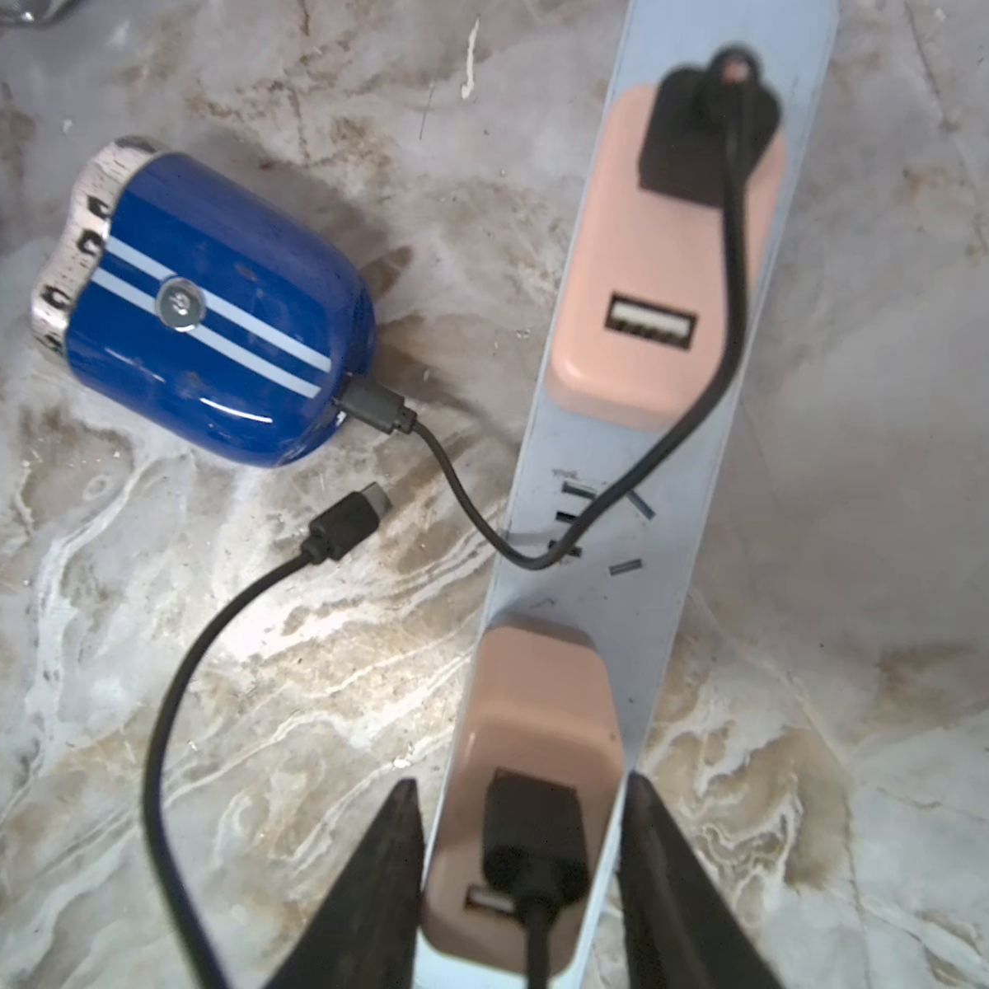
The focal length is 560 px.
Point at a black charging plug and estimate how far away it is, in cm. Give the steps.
Position in the image: (536, 856)
Edges: (485, 878), (589, 878)
Size in pixels = 589 − 485 = 104 px
True size ≈ 1.4 cm
Depth = focal length × true size ÷ size in pixels = 560 × 1.4 ÷ 104 = 7.5 cm
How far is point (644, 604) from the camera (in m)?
0.12
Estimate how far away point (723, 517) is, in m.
0.15
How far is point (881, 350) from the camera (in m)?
0.15
